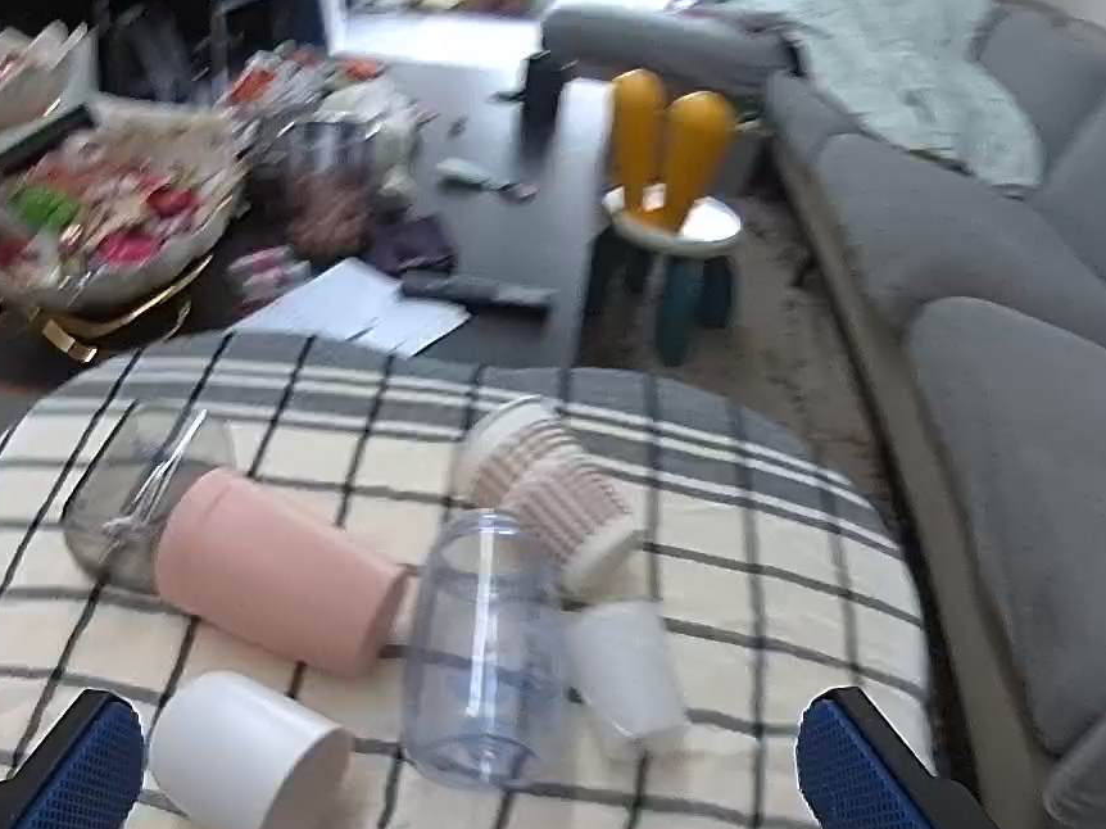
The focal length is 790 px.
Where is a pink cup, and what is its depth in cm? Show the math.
Location: (248, 558)
Endpoints: (167, 519), (390, 631)
Apparent size = √((390 − 167)² + (631 − 519)²) = 250 px
Real size ≈ 11.5 cm
Distance from the camera = focal length × real size ÷ apparent size = 790 × 11.5 ÷ 250 = 36.3 cm
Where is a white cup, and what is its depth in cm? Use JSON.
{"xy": [254, 766], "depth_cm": 26.9}
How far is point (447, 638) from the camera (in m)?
0.324
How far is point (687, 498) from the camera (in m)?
0.479
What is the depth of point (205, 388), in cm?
52.0
